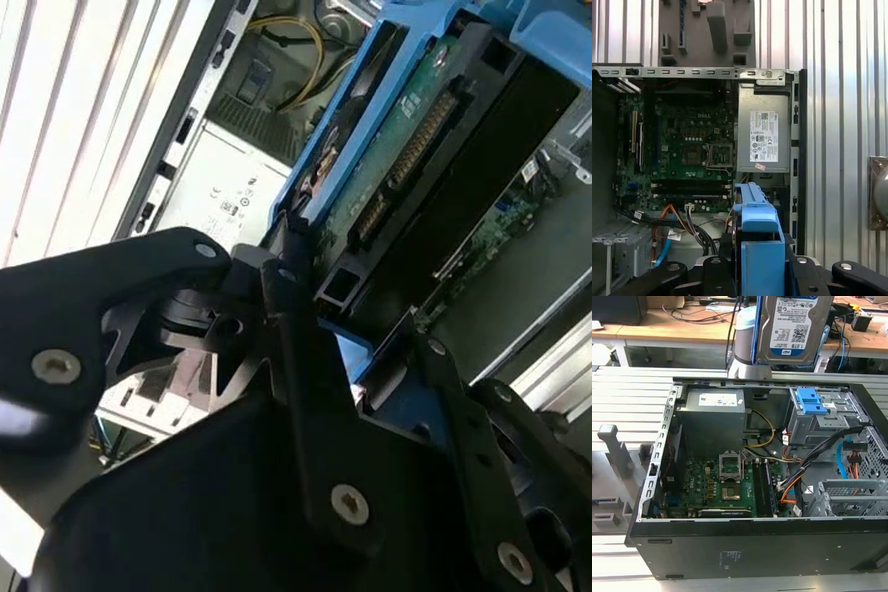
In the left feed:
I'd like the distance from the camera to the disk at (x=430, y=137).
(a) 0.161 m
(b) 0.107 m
b
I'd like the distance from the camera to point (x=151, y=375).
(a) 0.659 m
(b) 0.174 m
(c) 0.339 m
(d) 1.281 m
a
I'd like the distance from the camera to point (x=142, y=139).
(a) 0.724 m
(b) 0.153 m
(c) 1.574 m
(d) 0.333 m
d
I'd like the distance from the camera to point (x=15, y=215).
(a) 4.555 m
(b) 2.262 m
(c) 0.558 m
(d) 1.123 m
c
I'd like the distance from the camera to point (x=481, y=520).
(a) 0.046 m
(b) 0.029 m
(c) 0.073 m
c
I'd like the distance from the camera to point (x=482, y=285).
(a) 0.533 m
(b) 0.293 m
a
